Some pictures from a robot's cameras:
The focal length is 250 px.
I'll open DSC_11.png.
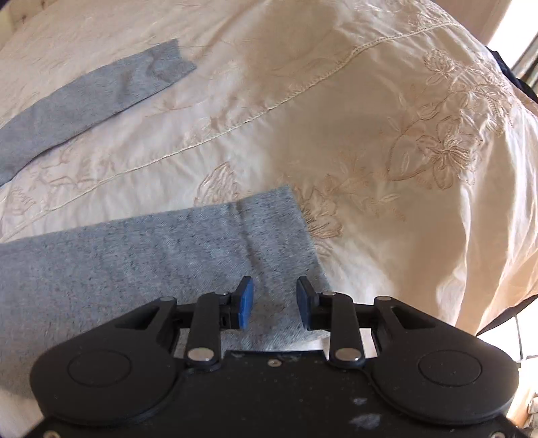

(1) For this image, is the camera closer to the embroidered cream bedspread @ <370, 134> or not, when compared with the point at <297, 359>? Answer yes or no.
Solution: no
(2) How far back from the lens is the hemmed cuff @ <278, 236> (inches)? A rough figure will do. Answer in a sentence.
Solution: Its depth is about 8 in.
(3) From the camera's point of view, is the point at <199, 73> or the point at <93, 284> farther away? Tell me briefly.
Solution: The point at <199, 73>, by depth.
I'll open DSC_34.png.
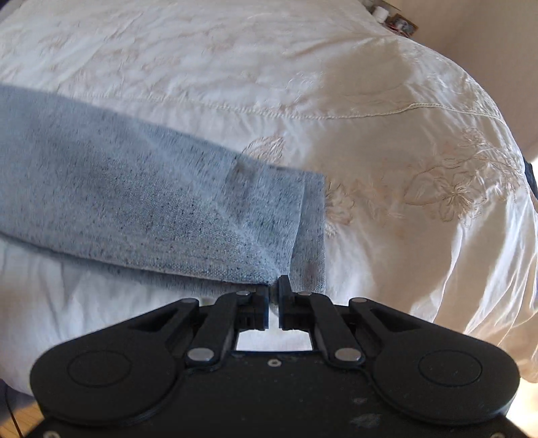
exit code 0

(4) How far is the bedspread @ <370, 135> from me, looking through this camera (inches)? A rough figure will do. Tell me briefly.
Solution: About 11 in.
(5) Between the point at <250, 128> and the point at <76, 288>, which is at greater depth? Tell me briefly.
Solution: The point at <250, 128>.
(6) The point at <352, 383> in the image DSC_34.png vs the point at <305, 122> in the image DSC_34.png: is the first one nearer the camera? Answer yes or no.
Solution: yes
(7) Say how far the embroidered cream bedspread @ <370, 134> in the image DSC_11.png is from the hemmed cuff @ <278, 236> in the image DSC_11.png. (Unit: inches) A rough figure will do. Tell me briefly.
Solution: ~5 in
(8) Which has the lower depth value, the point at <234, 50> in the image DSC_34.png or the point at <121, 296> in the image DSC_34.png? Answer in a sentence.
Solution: The nearer one is the point at <121, 296> in the image DSC_34.png.
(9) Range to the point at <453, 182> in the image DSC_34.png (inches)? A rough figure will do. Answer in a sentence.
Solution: The camera is 8 in from the point at <453, 182> in the image DSC_34.png.
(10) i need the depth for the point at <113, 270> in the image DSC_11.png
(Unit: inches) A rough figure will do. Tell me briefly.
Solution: About 7 in.
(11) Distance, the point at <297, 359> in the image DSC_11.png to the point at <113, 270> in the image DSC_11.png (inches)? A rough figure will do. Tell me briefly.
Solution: Just about 7 in.
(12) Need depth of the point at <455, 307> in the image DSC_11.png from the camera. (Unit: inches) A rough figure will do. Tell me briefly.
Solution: Somewhere near 7 in.
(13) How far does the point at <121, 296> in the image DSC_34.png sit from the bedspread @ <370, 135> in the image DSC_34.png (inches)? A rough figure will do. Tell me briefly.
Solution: Close to 12 in.
